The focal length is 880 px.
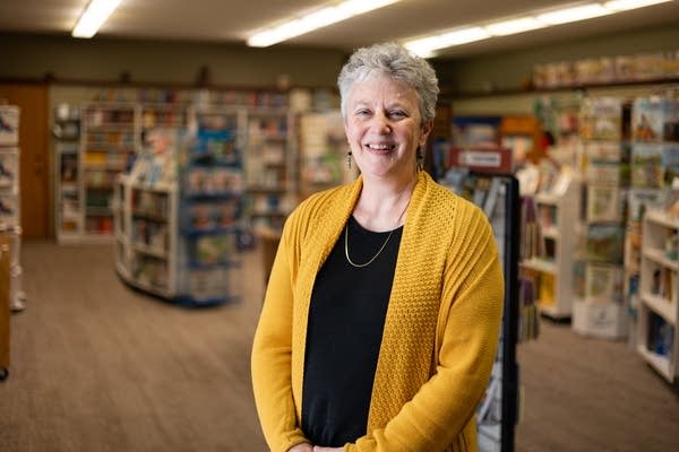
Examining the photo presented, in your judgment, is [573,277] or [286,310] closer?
[286,310]

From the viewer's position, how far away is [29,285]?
10.4 m

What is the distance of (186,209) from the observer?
9.21 meters

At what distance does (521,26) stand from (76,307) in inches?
267

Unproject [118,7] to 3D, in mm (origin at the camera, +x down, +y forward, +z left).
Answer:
(-2654, 10617, 2682)

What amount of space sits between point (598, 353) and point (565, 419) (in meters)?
2.04

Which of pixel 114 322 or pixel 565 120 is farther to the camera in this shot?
pixel 565 120

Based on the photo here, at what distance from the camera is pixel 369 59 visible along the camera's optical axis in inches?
81.5

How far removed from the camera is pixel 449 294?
2016 mm

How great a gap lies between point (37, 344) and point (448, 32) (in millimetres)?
7808

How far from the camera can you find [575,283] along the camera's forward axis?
28.0 ft

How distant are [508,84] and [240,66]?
16.5 feet

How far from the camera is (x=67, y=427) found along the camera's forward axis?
5.46m

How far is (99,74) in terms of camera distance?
49.9 feet

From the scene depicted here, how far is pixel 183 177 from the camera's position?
921cm

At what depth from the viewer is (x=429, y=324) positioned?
2.04 meters

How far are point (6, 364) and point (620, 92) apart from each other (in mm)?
9947

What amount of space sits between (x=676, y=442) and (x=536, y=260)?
13.0 feet

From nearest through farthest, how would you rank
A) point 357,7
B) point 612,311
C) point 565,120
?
point 612,311
point 357,7
point 565,120

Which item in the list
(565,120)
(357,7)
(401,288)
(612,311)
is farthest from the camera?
(565,120)

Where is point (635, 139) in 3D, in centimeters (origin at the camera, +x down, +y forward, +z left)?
(-75, 763, -258)

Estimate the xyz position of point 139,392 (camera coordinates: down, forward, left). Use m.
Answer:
(1.19, 6.26, 1.43)
